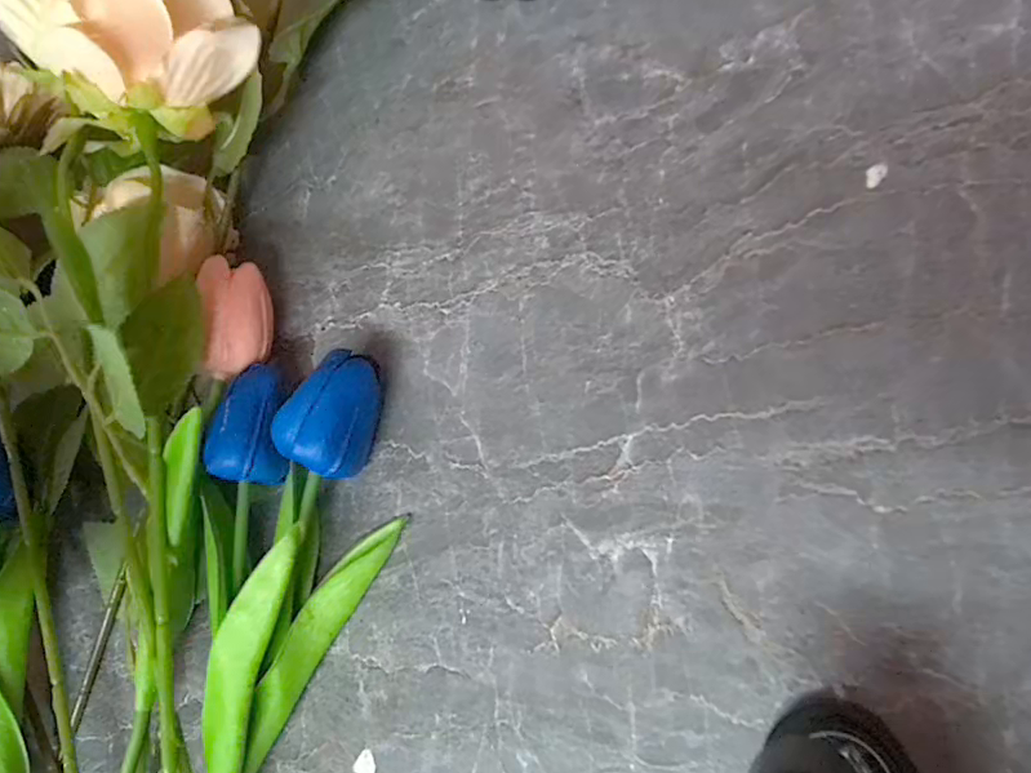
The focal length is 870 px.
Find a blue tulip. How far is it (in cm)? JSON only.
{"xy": [324, 427], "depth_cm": 30.0}
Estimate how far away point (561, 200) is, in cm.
30.7
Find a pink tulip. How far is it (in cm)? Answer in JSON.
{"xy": [239, 303], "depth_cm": 34.3}
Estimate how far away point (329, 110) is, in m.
0.372
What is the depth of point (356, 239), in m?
0.349
